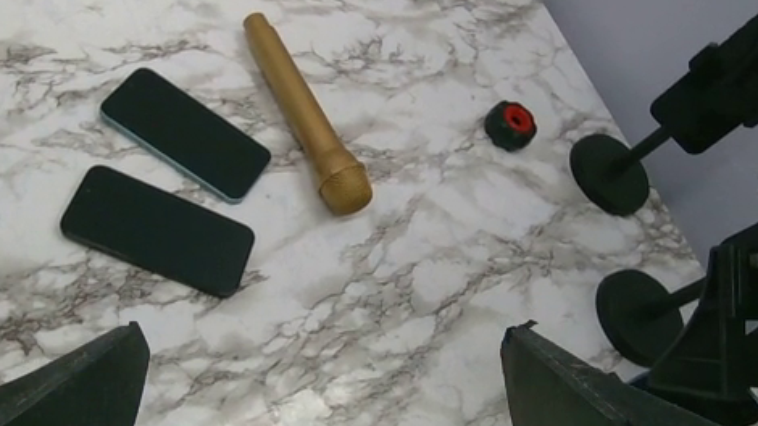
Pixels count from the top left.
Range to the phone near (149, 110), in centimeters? 56.1cm
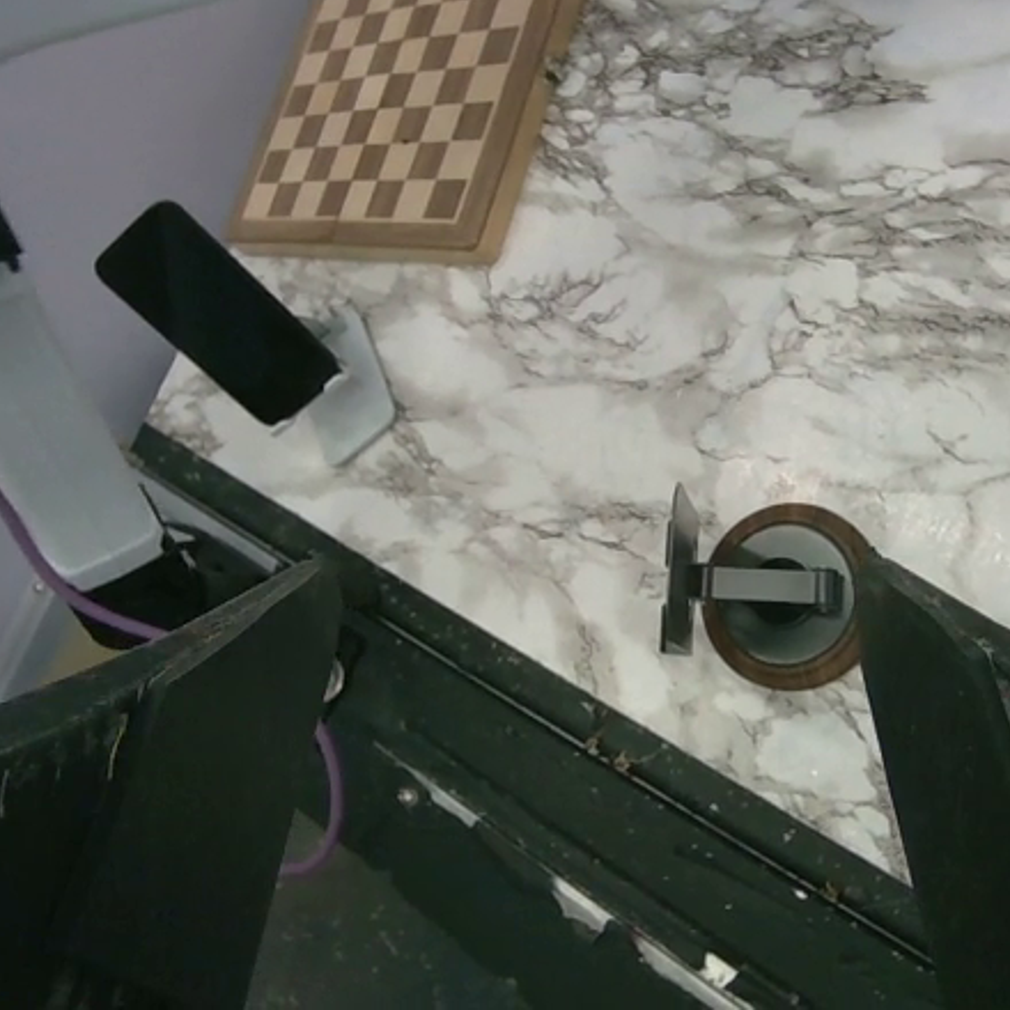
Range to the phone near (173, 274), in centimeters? 54.4cm
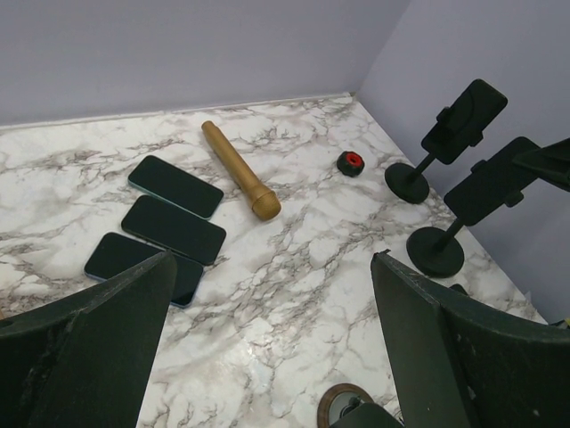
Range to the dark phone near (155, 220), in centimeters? 52.7cm
